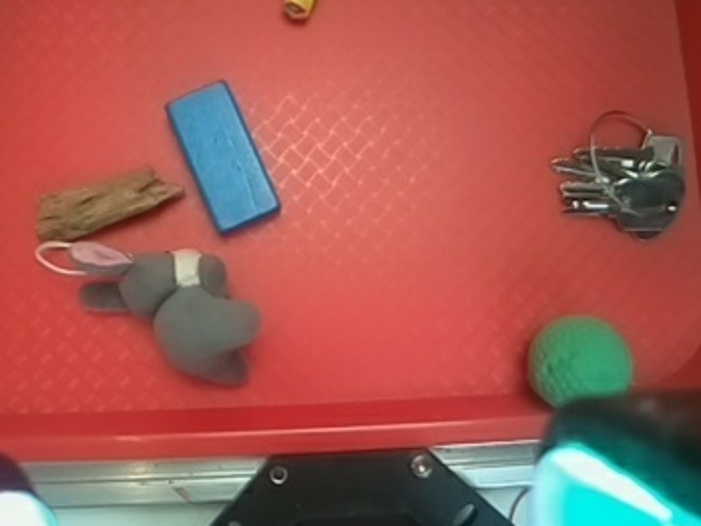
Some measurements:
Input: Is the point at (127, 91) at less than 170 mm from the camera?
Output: No
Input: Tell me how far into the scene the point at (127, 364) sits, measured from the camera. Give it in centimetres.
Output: About 30 cm
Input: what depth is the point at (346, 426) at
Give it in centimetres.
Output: About 29 cm
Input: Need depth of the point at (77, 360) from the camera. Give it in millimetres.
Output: About 297 mm
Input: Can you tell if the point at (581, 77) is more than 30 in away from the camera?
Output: No
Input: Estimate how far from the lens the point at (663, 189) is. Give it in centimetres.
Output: About 32 cm
